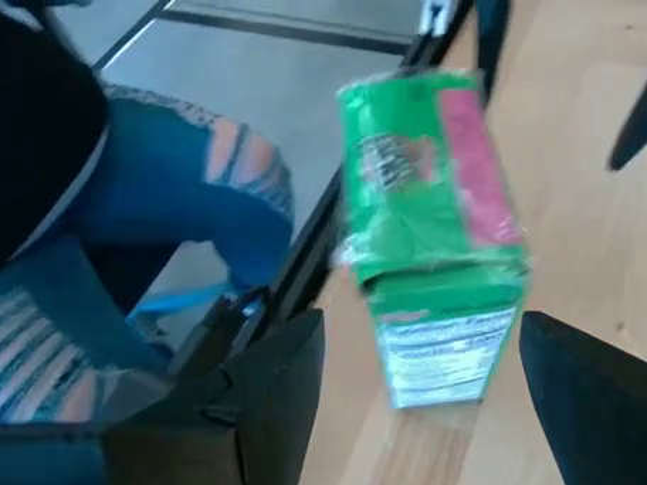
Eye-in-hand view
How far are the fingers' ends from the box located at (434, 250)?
The box located at (434, 250) is 19 millimeters away.
